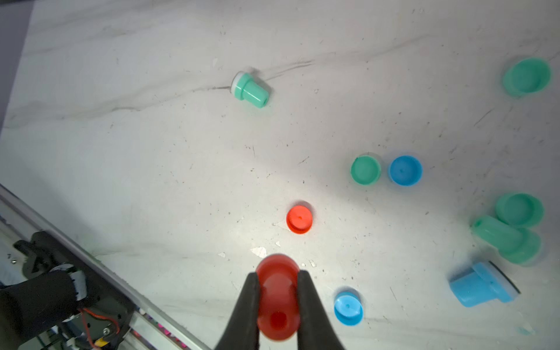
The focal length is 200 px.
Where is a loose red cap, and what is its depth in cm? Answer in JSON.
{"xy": [299, 219], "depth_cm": 20.3}
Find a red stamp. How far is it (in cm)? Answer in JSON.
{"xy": [277, 298], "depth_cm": 7.5}
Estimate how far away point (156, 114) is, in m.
0.25
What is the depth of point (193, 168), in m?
0.24
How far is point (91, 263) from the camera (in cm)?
27.5
